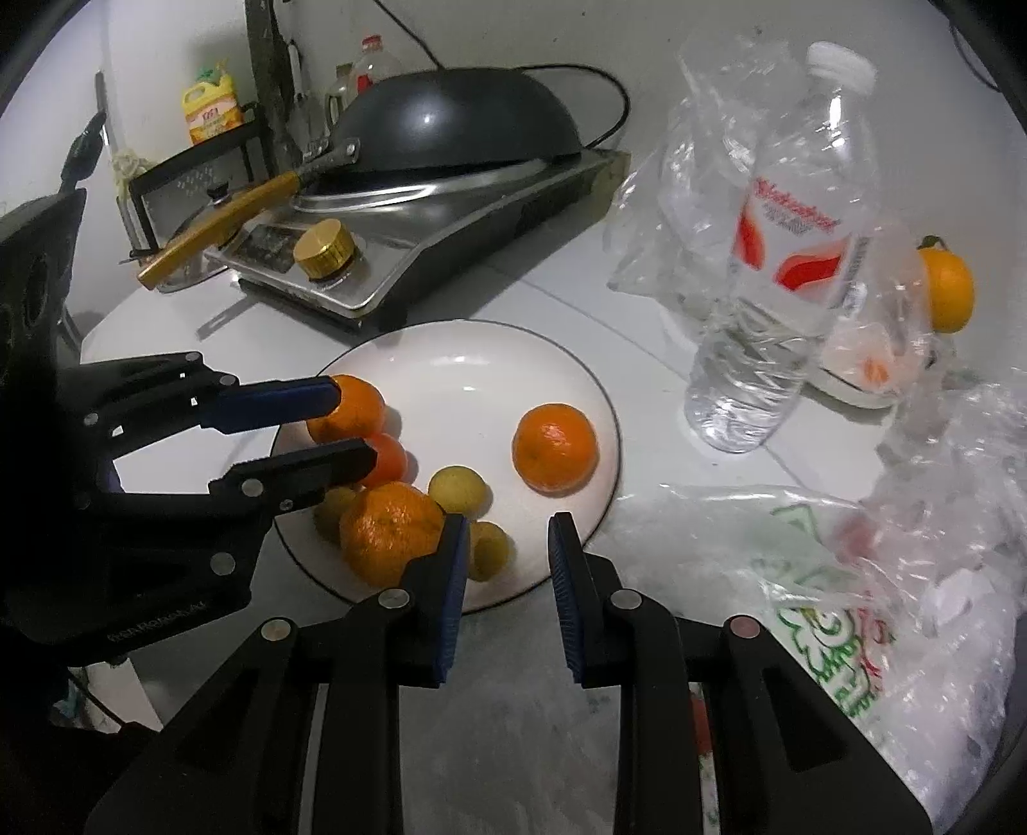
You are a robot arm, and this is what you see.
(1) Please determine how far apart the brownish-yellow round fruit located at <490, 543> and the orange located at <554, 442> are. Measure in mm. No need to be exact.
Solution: around 50 mm
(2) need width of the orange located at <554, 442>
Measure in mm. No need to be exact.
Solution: around 38 mm
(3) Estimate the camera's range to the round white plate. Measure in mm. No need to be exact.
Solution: around 239 mm
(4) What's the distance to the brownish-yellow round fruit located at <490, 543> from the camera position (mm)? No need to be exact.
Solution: around 154 mm
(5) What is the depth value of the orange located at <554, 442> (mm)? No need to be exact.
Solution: around 167 mm
